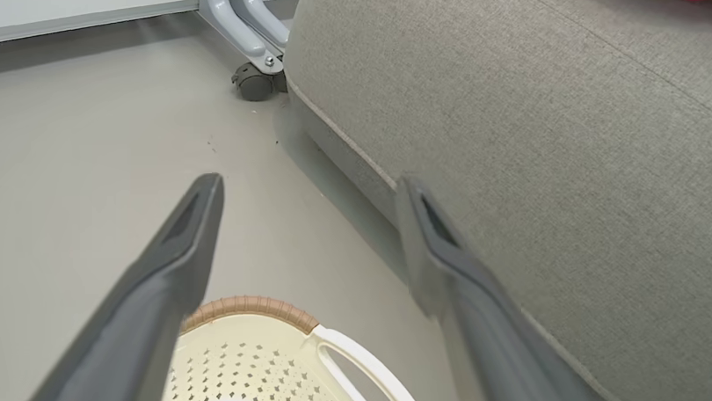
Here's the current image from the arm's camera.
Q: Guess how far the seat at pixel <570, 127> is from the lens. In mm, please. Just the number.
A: 322
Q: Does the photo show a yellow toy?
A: No
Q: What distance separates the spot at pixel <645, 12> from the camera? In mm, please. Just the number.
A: 322
